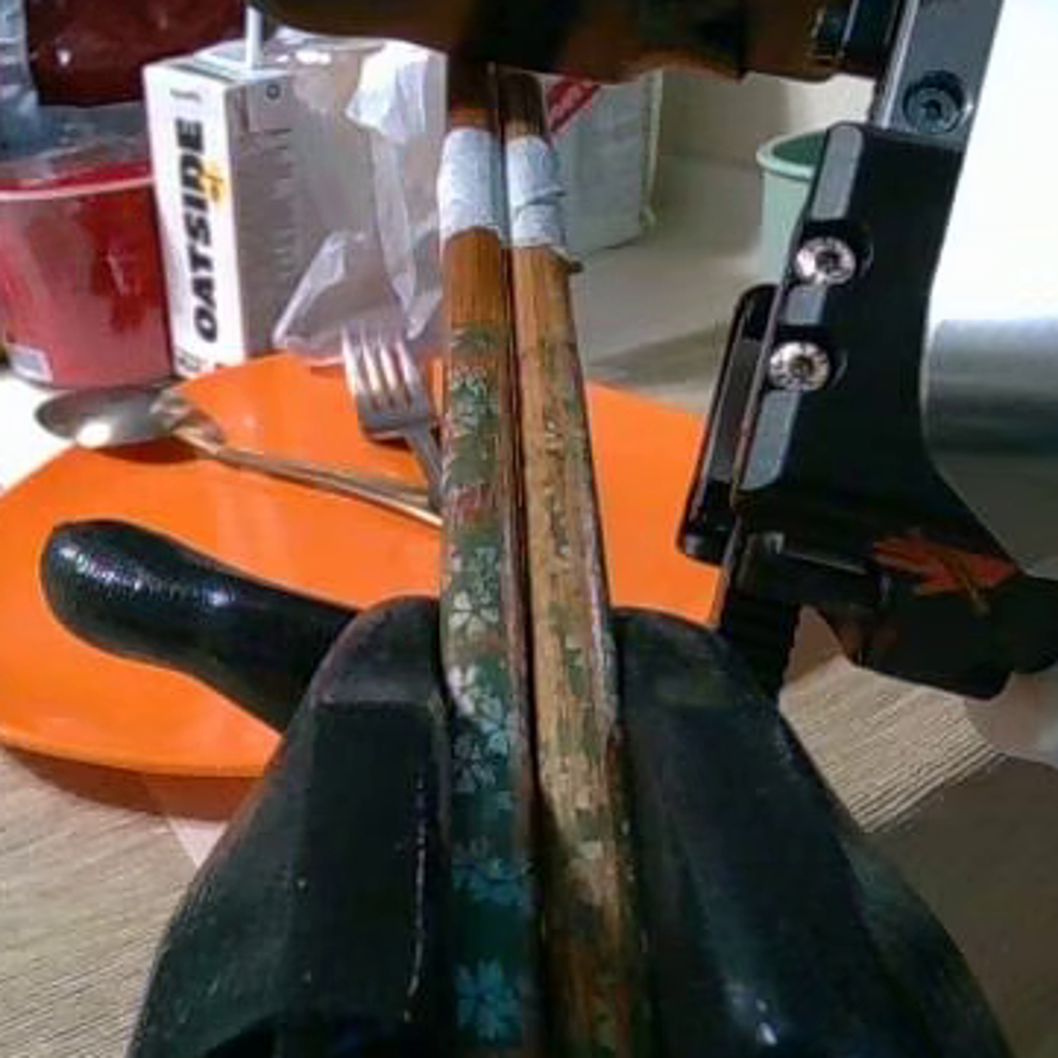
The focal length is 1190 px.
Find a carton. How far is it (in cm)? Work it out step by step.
Pixel: (235, 186)
Edges: (218, 50), (245, 359)
Apparent span = √((245 - 218)² + (359 - 50)²) = 310 px
Real span ≈ 11.0 cm
Distance = focal length · real span / apparent span = 1190 · 11.0 / 310 = 42.2 cm
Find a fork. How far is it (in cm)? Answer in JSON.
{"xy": [397, 391], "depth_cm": 41.6}
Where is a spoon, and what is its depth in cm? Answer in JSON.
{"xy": [203, 438], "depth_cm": 39.6}
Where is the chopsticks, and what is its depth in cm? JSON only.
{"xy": [508, 613], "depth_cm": 8.3}
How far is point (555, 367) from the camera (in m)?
0.109
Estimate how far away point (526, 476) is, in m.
0.098
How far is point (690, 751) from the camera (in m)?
0.069
